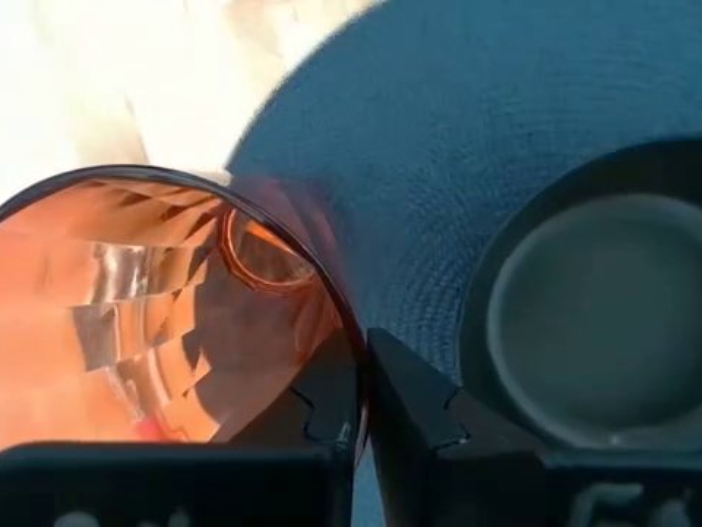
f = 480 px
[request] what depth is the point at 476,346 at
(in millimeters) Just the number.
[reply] 241
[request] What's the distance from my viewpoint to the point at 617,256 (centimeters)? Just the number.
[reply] 23
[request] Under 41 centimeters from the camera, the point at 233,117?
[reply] Yes
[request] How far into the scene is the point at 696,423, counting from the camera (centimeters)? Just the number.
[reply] 22
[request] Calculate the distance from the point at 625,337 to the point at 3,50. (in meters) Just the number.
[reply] 0.38
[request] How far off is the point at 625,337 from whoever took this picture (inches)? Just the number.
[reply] 9
